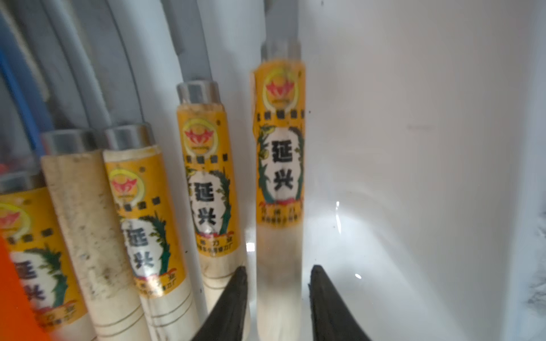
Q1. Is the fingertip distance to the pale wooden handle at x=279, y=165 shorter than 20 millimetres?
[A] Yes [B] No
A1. B

